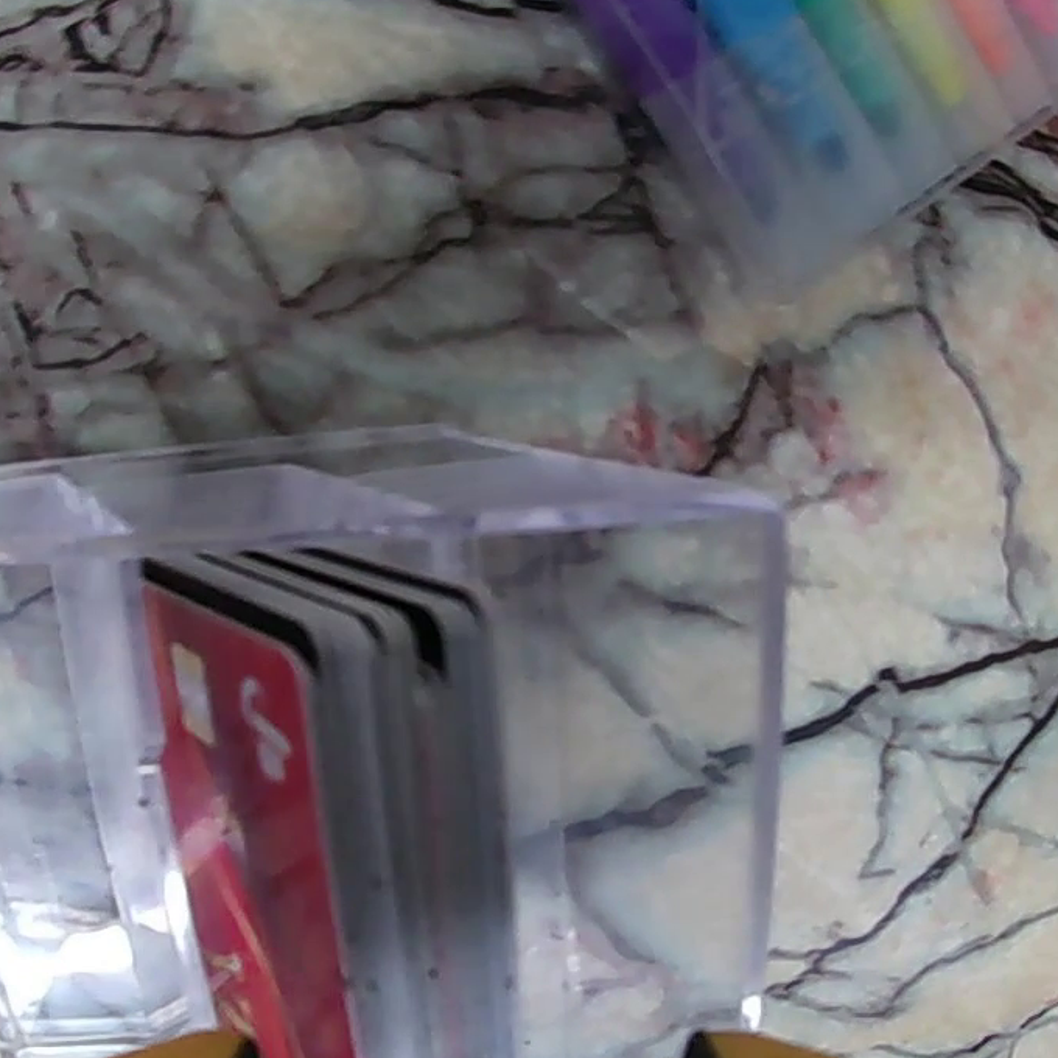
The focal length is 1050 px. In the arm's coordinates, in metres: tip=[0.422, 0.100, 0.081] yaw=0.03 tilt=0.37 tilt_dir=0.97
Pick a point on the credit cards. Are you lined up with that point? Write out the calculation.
Credit cards: pixel (364, 862)
Where the gripper would land: (494, 969)
Offset right in the image ≈ -0.012 m
Offset up in the image ≈ 0.014 m
Image right, in the arm's axes = (cos(yaw), sin(yaw)) = (cos(0.03), sin(0.03)) = (1.000, 0.030)
Image up, in the arm's axes = (-sin(yaw), cos(yaw)) = (-0.030, 1.000)
Move = offset right · image right + offset up · image up = -0.012 · (1.000, 0.030) + 0.014 · (-0.030, 1.000) = (-0.012, 0.014) m
Goal = tip + move = (0.422, 0.100) + (-0.012, 0.014) = (0.410, 0.114) m
Length of the move = √((-0.012)² + 0.014²) = 0.018 m
Lined up (within 0.02 m)? 0.018 < 0.02, so yes
